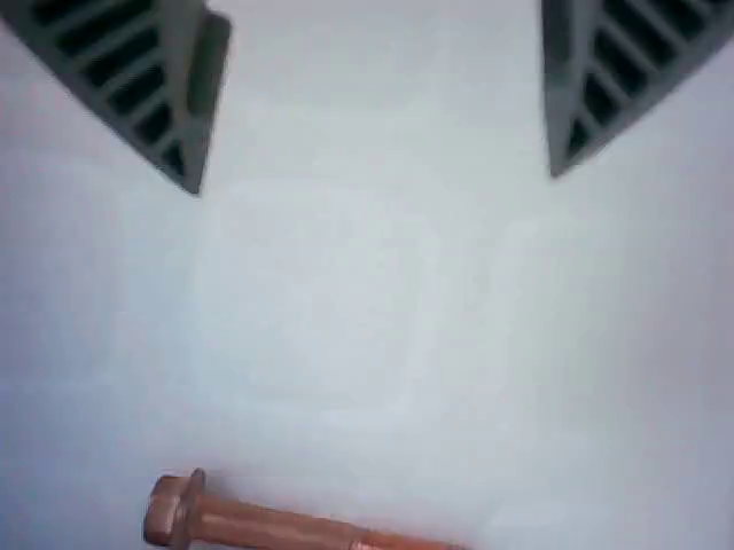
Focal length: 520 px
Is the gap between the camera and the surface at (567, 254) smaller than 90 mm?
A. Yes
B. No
B
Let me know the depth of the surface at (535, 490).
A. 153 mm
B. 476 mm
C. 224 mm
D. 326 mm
C
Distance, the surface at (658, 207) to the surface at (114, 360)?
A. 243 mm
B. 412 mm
A
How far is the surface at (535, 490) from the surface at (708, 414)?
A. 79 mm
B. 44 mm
A
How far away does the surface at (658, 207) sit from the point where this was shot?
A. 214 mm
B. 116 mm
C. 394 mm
A
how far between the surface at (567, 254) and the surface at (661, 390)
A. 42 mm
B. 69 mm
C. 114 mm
B
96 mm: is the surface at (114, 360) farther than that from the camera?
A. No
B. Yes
B
